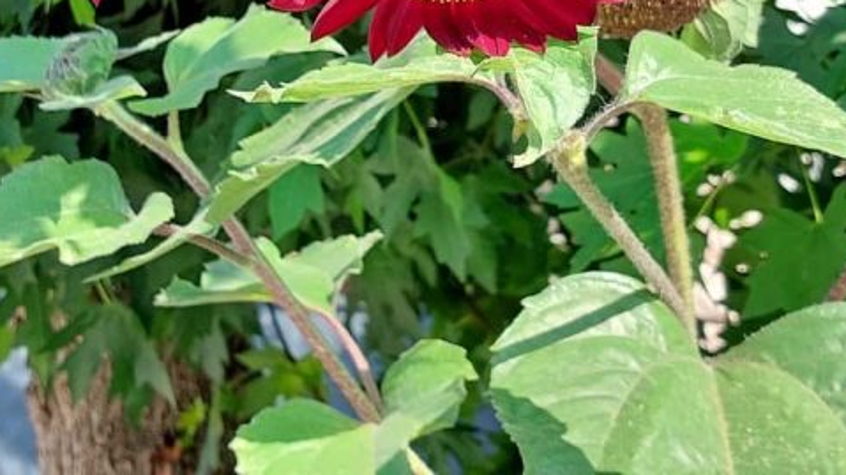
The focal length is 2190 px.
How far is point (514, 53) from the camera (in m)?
0.618
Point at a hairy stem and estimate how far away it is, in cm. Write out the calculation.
Position in the image: (251, 258)
Edges: (117, 103), (378, 417)
Span in the image = √((378 − 117)² + (417 − 103)²) = 408 px
Physical span ≈ 13.4 cm
Depth = focal length × physical span ÷ span in the image = 2190 × 13.4 ÷ 408 = 71.9 cm
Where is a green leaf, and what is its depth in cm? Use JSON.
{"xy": [758, 106], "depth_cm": 58.3}
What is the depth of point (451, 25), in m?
0.611
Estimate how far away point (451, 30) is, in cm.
61.0
